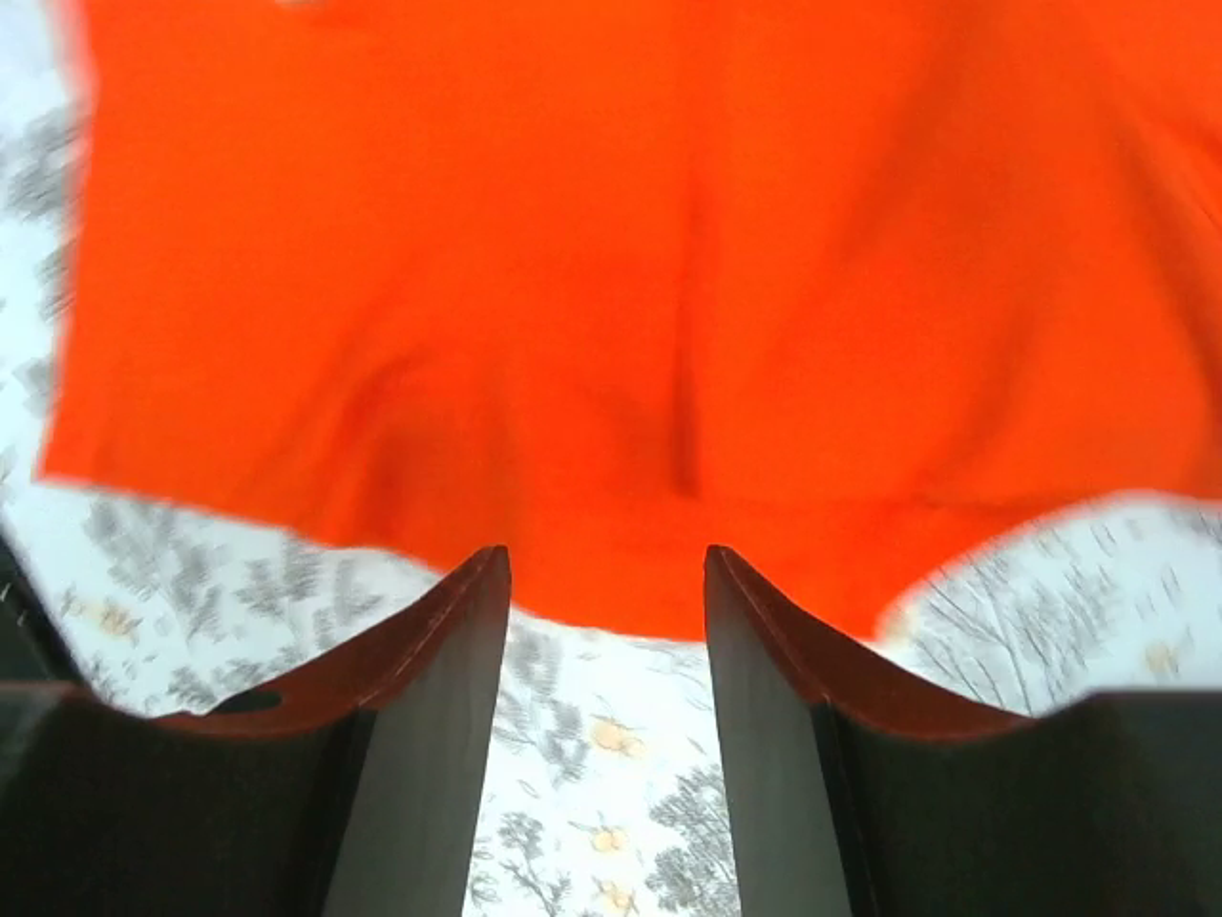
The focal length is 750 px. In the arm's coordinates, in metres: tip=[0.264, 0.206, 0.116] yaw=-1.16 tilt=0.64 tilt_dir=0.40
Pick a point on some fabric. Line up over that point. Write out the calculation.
Fabric: at (613, 287)
Going straight down, the gripper lands at: (604, 454)
Offset right in the picture ≈ 0.003 m
Offset up in the picture ≈ 0.053 m
Picture right, in the arm's axes = (cos(yaw), sin(yaw)) = (cos(-1.16), sin(-1.16)) = (0.399, -0.917)
Picture up, in the arm's axes = (-sin(yaw), cos(yaw)) = (0.917, 0.399)
Move = offset right × picture right + offset up × picture up = 0.003 × (0.399, -0.917) + 0.053 × (0.917, 0.399) = (0.050, 0.018) m
New position = tip + move = (0.264, 0.206) + (0.050, 0.018) = (0.314, 0.224) m
Distance to move = √(0.050² + 0.018²) = 0.053 m
Lined up before the move (within 0.02 m)? 0.053 ≥ 0.02, so no
